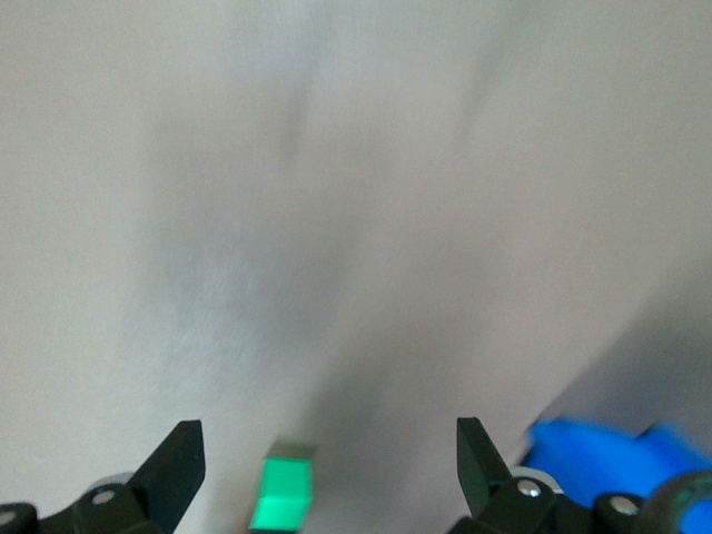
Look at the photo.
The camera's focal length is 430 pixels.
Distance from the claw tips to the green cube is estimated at 21.1 cm.
